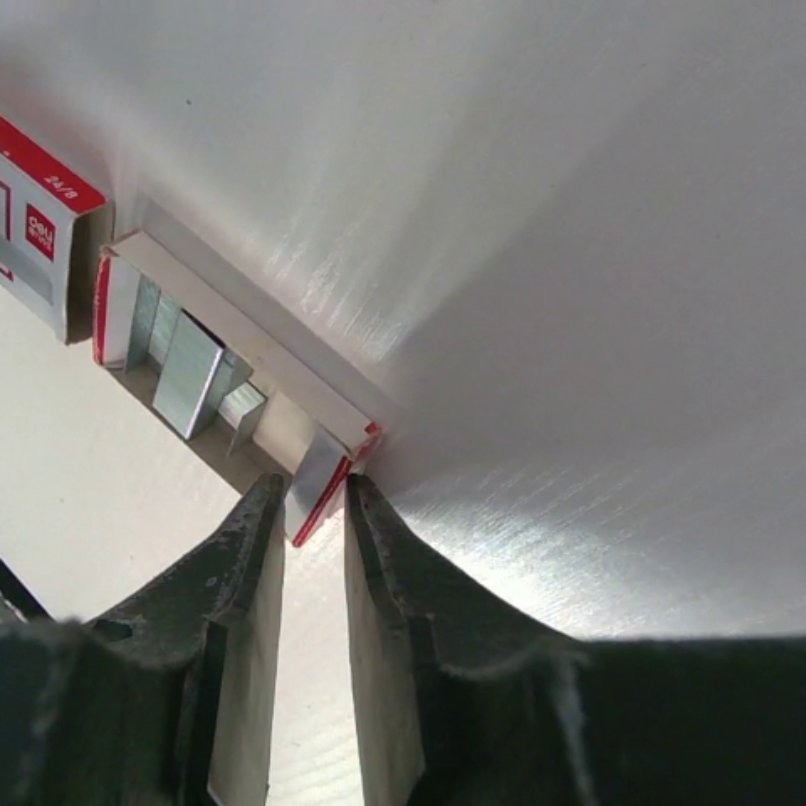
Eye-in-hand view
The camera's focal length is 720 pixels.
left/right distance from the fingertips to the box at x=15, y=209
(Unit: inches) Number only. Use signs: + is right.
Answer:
-2.5
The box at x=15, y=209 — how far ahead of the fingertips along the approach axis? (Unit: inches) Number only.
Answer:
2.0
